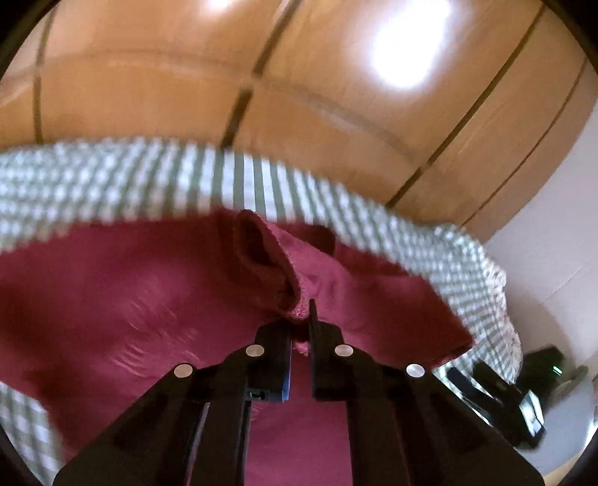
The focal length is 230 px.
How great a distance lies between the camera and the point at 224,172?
0.956 feet

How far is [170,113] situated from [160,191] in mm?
131

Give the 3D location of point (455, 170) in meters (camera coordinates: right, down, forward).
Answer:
(0.382, -0.196, 0.446)

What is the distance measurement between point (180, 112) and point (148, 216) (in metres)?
0.167

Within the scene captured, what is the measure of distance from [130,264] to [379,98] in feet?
1.303

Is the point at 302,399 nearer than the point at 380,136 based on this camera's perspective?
Yes

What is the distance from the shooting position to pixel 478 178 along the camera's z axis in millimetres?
473

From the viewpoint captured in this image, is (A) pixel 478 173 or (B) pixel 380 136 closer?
(B) pixel 380 136

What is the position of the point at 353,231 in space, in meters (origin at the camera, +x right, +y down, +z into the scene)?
(0.086, -0.030, 0.355)

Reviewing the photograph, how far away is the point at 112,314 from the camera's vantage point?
0.434 feet

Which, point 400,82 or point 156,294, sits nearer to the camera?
point 156,294

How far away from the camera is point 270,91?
268 millimetres

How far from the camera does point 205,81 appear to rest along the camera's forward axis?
0.758 ft

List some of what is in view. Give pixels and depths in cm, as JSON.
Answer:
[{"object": "checked bedcover", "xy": [111, 179], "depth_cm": 20.6}, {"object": "maroon garment", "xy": [111, 299], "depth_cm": 13.7}]

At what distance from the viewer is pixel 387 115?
32.4 centimetres

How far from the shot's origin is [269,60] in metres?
0.227

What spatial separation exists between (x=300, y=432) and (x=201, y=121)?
1.273 ft

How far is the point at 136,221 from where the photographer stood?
0.603ft
